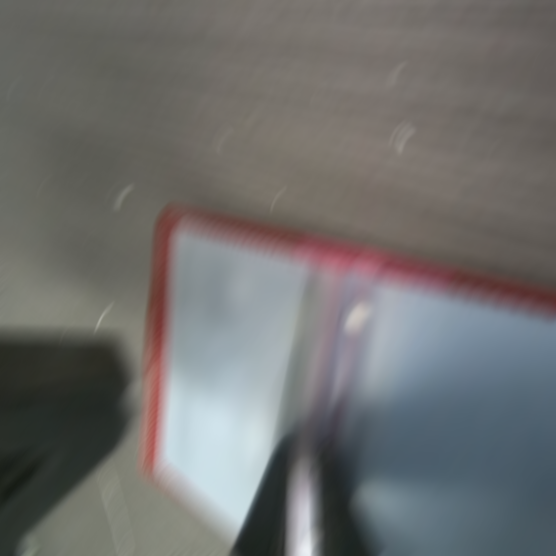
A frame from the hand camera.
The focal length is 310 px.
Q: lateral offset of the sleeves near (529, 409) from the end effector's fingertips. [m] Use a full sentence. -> Taken left-right from the claw, the sleeves near (529, 409) are located 0.051 metres right.
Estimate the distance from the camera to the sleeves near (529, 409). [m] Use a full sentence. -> The depth of the sleeves near (529, 409) is 0.069 metres.
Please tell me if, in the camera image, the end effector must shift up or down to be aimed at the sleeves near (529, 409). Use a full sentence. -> In this camera frame, the fingers aim at the sleeves near (529, 409) once they move up.
